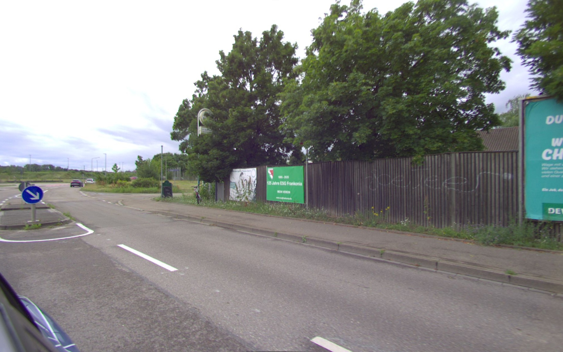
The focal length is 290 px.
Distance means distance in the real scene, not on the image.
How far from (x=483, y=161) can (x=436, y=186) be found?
3.98 feet

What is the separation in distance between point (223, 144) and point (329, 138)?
29.6 ft

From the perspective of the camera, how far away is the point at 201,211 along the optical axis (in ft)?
45.1

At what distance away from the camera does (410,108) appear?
25.9 ft

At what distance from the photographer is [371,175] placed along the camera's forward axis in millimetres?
9314

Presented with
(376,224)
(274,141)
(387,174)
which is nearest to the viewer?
(376,224)

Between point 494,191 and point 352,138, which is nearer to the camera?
point 494,191

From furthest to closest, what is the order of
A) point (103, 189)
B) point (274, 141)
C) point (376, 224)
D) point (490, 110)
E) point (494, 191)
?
point (103, 189) > point (274, 141) > point (490, 110) > point (376, 224) > point (494, 191)

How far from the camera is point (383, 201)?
29.4ft

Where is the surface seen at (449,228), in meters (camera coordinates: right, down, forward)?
(4.20, 1.27, 7.15)

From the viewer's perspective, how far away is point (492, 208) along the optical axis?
687 cm

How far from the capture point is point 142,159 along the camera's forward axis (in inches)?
2163

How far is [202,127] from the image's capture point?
55.0 feet

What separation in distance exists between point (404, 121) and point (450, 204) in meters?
2.57

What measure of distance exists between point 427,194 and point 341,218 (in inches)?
101

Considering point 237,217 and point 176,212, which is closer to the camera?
point 237,217

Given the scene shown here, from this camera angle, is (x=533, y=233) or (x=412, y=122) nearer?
(x=533, y=233)

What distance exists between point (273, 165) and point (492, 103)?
996 cm

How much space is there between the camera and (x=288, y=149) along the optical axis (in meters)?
17.1

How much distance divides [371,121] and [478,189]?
326 centimetres

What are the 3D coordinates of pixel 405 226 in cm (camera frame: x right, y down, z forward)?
(336, 130, 768)

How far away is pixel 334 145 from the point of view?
9509 millimetres

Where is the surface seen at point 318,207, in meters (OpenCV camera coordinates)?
(1.58, 1.20, 11.07)
